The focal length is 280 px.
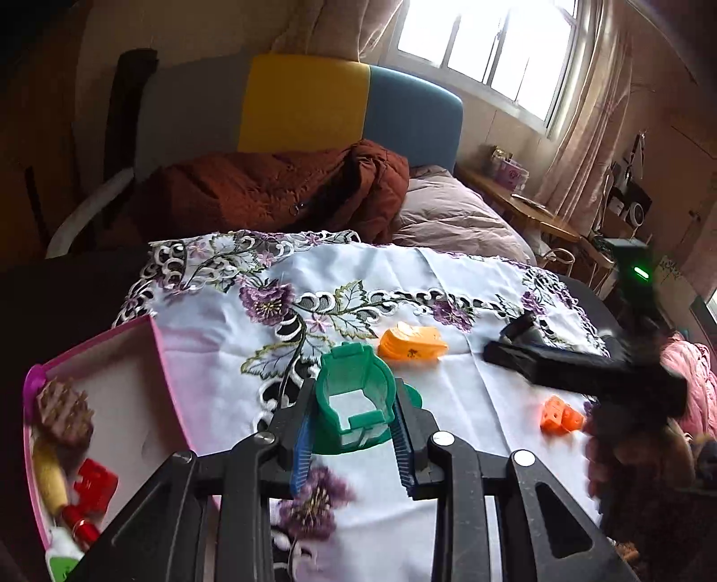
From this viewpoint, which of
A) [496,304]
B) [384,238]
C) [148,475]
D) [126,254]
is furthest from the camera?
[384,238]

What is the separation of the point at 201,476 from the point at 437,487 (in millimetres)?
63

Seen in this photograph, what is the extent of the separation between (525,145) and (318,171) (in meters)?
1.32

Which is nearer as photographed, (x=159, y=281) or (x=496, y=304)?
(x=159, y=281)

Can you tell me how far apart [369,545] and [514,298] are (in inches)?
16.80

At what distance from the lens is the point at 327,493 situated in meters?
0.17

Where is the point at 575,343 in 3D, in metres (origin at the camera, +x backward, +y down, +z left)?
(-0.375, 0.055, -0.401)

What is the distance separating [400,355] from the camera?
274mm

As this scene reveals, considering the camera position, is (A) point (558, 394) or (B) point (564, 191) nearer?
(A) point (558, 394)

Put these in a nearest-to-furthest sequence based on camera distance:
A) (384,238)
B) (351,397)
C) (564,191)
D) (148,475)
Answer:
(148,475) → (351,397) → (384,238) → (564,191)

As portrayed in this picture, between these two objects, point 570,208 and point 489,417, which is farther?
point 570,208

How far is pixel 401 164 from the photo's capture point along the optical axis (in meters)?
0.66

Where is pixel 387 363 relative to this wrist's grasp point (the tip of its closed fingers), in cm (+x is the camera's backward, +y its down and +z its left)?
(-13.9, 1.6, -3.5)

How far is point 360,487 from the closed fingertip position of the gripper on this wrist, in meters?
0.11

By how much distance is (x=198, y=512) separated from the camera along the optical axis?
0.05m

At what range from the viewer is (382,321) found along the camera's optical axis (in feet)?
1.01

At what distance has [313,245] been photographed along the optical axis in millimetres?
391

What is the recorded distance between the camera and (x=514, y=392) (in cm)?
27.8

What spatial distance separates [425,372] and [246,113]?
2.710 ft

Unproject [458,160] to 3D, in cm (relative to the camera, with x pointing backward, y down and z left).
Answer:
(-113.3, -75.0, -51.9)

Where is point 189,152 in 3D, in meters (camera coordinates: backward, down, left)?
(-0.627, -0.488, 0.495)

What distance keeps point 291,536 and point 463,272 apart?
0.43m

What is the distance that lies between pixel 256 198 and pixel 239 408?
48.4 cm

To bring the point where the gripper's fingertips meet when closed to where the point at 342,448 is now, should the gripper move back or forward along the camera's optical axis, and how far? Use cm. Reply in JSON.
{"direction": "back", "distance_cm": 3.5}

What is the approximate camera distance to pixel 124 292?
0.834 ft

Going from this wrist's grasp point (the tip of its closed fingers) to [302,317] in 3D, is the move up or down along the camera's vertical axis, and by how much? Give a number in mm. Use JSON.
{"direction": "up", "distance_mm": 30}

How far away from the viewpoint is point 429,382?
26.5 centimetres
